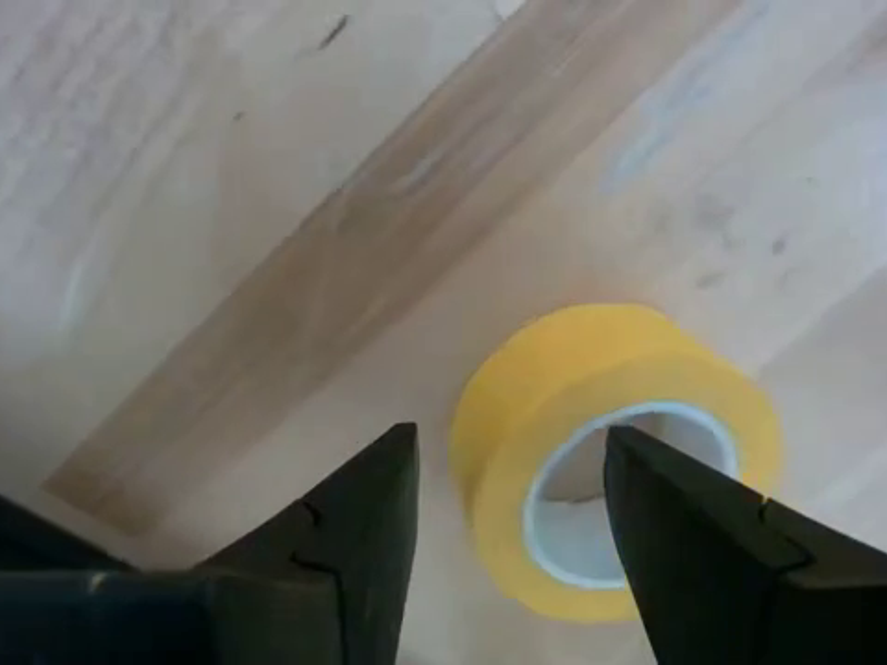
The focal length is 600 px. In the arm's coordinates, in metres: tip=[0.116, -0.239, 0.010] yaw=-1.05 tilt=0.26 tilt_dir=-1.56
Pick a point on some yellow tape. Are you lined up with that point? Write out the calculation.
Yellow tape: pixel (557, 383)
Spot straight below the gripper: (507, 443)
Offset right in the picture ≈ 0.008 m
Offset up in the picture ≈ 0.013 m
Picture right, in the arm's axes = (cos(yaw), sin(yaw)) = (cos(-1.05), sin(-1.05)) = (0.498, -0.867)
Picture up, in the arm's axes = (-sin(yaw), cos(yaw)) = (0.867, 0.498)
Move = offset right × picture right + offset up × picture up = 0.008 × (0.498, -0.867) + 0.013 × (0.867, 0.498) = (0.015, 0.000) m
New position = tip + move = (0.116, -0.239) + (0.015, 0.000) = (0.131, -0.239) m
Distance to move = √(0.015² + 0.000²) = 0.015 m
Lined up (within 0.02 m)? 0.015 < 0.02, so yes
